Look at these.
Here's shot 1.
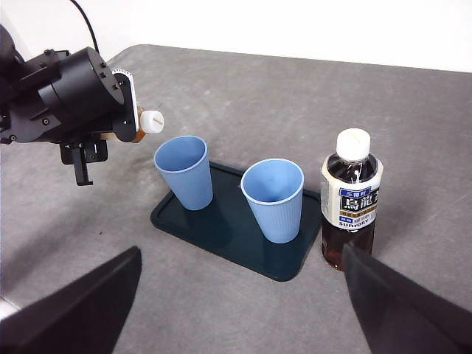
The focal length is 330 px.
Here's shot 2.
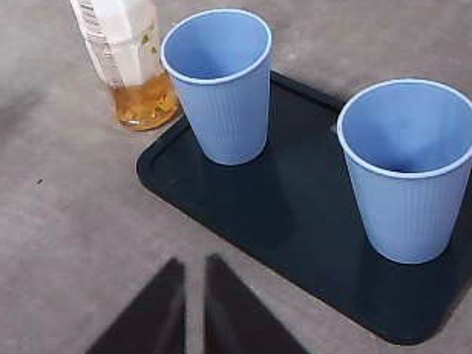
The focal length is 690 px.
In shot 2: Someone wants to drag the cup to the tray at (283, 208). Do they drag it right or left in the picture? left
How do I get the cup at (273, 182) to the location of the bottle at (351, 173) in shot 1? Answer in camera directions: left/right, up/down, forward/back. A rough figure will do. right by 6cm, then up by 1cm, then back by 15cm
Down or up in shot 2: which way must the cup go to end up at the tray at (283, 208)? down
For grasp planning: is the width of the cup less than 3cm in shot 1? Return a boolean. false
